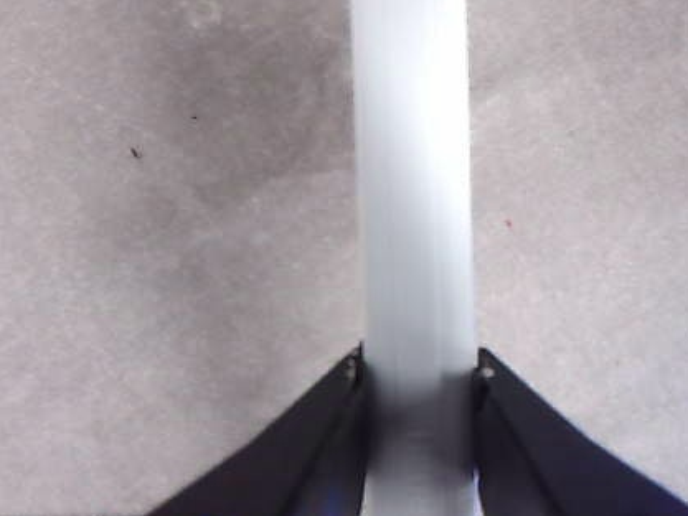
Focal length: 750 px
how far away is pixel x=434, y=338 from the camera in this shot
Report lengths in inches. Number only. 4.5
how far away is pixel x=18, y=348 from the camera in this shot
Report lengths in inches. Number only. 12.5
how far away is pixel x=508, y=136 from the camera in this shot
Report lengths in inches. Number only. 12.4
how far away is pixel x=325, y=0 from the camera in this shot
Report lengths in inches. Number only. 12.8
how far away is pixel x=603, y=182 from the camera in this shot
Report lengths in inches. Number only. 12.2
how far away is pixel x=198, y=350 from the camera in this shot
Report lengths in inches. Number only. 12.3
